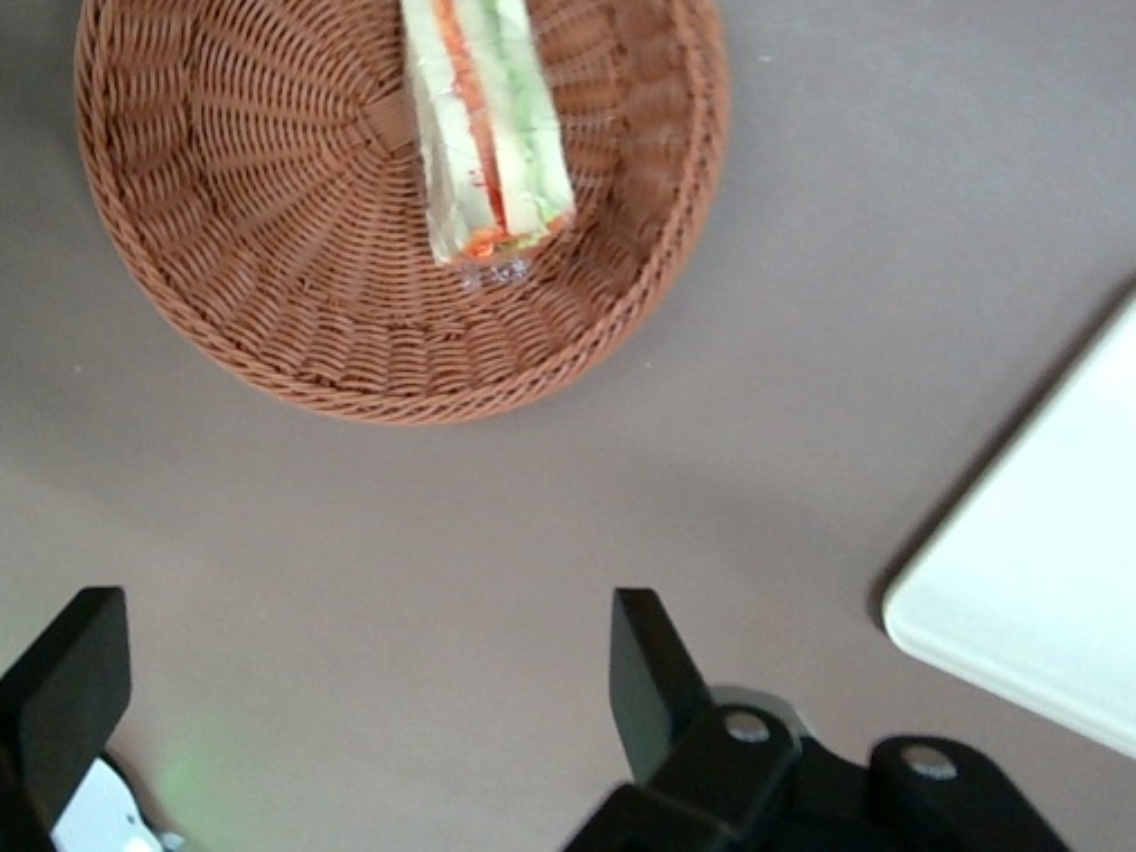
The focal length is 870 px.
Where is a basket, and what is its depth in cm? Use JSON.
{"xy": [247, 133], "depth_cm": 43.6}
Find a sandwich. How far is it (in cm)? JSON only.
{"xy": [496, 178], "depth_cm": 33.4}
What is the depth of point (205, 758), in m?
0.611
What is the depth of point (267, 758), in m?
0.607
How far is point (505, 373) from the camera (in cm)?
43.1
